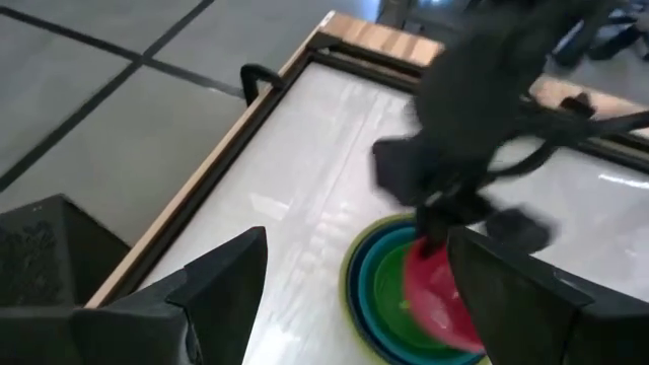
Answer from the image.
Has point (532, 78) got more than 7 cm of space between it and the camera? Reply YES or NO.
YES
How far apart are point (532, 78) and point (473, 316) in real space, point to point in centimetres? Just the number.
14.8
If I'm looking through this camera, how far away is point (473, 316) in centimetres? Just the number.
9.2
